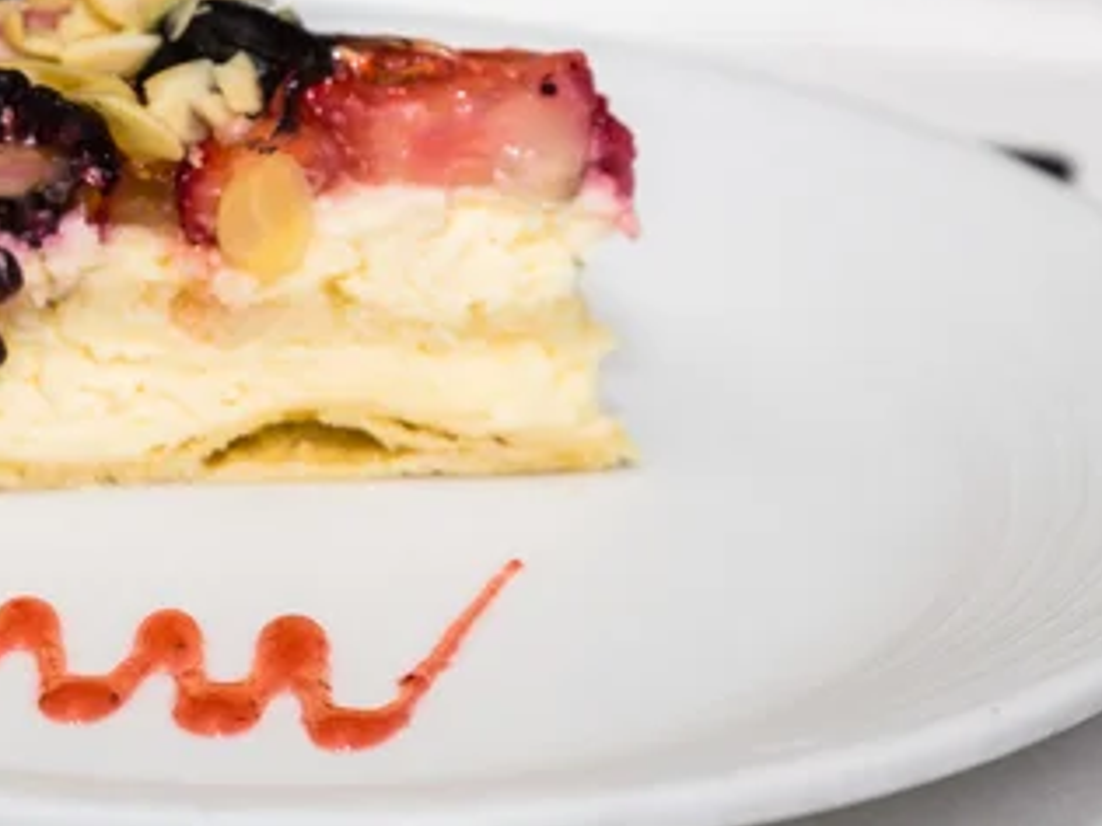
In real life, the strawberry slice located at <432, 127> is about 48 mm long.
